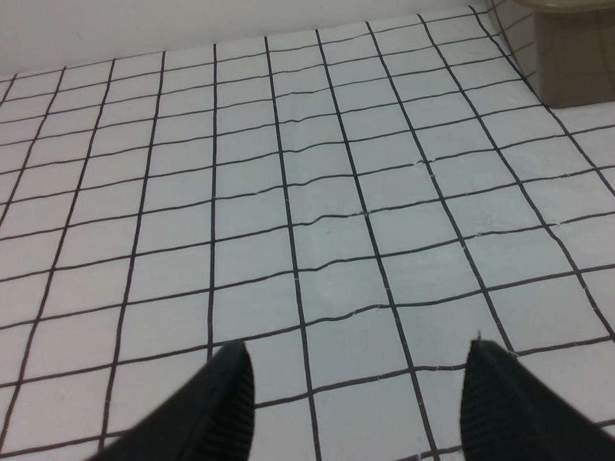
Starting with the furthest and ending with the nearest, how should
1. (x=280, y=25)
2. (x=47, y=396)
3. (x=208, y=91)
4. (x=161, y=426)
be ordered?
1. (x=280, y=25)
2. (x=208, y=91)
3. (x=47, y=396)
4. (x=161, y=426)

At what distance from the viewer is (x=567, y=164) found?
0.36m

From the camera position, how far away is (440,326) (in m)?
0.28

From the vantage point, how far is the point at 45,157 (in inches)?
17.82

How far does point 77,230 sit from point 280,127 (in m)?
0.16

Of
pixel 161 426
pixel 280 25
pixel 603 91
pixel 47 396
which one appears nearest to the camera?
pixel 161 426

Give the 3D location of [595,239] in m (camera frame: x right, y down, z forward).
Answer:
(0.157, 0.005, 0.307)

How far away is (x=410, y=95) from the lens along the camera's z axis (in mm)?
444

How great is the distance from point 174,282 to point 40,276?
0.09m

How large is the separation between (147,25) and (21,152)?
170 millimetres

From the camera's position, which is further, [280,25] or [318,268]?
[280,25]

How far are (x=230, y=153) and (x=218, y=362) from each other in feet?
1.08

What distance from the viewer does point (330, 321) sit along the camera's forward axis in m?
0.29

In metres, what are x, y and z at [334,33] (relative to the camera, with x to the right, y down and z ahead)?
(0.026, -0.183, 0.541)

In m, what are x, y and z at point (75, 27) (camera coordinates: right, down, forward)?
(-0.210, -0.184, 0.546)

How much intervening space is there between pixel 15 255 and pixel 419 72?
1.053ft

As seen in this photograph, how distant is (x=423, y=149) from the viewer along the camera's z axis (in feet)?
1.28

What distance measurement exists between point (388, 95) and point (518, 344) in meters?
0.24

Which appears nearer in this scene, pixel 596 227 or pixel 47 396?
pixel 47 396

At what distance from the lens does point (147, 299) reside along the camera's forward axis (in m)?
0.33

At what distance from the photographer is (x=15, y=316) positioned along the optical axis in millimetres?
333

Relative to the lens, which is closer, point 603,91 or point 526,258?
point 526,258

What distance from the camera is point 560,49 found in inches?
14.08
